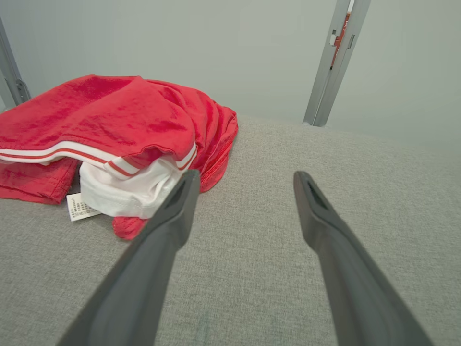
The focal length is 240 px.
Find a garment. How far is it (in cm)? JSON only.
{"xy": [114, 125], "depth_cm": 22.6}
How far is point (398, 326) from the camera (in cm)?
5.1
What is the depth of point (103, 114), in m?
0.230
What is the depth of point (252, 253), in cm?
20.5
